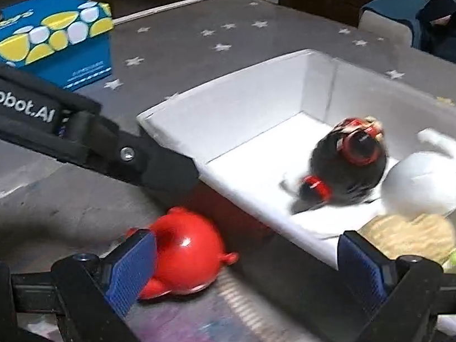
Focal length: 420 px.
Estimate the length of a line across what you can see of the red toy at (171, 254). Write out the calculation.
True span ≈ 4.6 cm
Edges: (149, 227), (200, 291)
Span in pixels = sqrt((200 - 149)^2 + (291 - 227)^2) = 82 px
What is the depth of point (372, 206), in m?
0.284
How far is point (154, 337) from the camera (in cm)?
21.2
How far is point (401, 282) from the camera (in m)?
0.082
